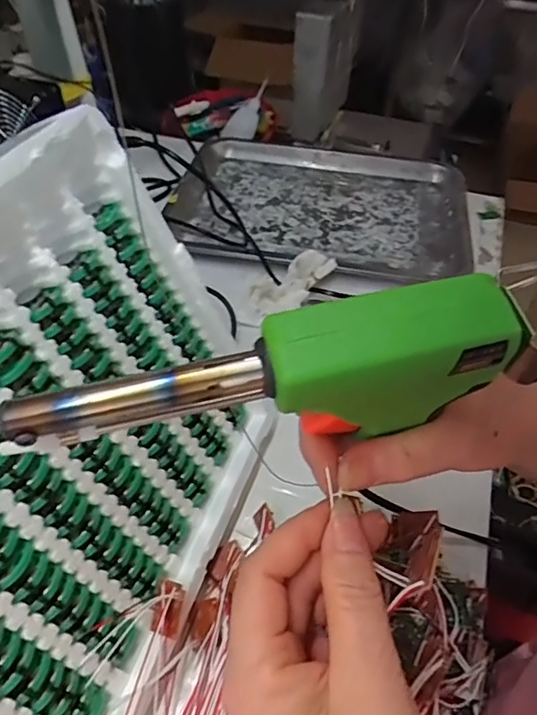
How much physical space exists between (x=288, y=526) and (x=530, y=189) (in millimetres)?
1663

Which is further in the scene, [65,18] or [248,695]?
[65,18]

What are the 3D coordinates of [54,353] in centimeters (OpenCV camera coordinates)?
(-10.7, -0.2, 26.3)

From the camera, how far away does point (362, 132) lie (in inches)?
35.64

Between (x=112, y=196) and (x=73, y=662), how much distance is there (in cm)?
24.5

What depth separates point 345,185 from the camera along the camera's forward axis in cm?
69.0

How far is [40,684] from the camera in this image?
243 millimetres

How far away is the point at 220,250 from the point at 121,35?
1.323 ft

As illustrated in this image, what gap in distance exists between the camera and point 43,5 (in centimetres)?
55.4

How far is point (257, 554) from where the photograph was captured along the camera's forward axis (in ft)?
0.659

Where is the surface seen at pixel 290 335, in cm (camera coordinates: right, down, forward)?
(0.7, -0.7, 16.2)

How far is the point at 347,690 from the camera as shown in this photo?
0.570 ft

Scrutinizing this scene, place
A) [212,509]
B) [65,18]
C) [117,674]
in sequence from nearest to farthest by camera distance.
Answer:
1. [117,674]
2. [212,509]
3. [65,18]

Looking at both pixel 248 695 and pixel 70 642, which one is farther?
pixel 70 642

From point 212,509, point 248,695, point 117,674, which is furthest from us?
point 212,509

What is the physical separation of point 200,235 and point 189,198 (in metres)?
0.073

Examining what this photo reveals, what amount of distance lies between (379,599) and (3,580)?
16.5 cm

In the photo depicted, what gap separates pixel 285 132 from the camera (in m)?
0.832

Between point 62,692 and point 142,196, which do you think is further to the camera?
point 142,196

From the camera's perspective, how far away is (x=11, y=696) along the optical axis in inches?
9.22

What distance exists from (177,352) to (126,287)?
5.4 cm

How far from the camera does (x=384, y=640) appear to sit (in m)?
0.184

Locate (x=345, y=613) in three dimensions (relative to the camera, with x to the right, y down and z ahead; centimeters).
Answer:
(2.7, 9.1, 18.7)
